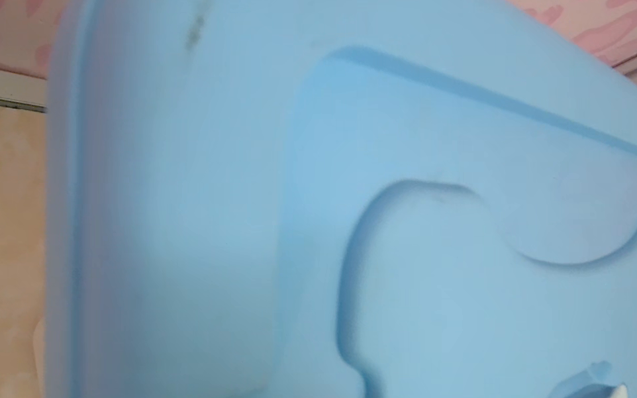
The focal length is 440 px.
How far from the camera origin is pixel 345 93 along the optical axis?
80 millimetres

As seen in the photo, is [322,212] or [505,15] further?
[505,15]

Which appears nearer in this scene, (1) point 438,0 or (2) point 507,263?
(1) point 438,0

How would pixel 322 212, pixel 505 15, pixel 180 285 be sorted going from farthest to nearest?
pixel 505 15
pixel 322 212
pixel 180 285

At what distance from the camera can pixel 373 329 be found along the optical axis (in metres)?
0.082

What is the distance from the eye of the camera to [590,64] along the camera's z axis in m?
0.148

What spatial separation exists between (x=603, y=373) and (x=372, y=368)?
136 mm

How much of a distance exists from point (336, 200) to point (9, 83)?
32.4cm

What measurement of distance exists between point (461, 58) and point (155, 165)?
70 millimetres

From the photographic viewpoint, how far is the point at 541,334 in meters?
0.136

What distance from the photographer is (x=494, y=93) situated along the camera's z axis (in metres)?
0.110

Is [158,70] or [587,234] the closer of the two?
[158,70]

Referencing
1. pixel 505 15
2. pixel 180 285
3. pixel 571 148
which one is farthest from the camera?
pixel 571 148

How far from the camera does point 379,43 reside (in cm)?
8.1

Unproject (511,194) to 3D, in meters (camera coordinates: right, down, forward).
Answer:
(0.048, 0.000, 0.123)

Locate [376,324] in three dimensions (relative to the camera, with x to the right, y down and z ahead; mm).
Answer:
(10, 22, 83)

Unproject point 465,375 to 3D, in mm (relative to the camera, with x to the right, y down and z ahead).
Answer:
(34, 39, 106)

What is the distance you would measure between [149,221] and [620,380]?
20.8 centimetres

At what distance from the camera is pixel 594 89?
150 millimetres

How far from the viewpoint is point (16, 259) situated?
0.835 feet

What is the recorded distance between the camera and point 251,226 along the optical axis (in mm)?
61

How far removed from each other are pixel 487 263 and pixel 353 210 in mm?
48
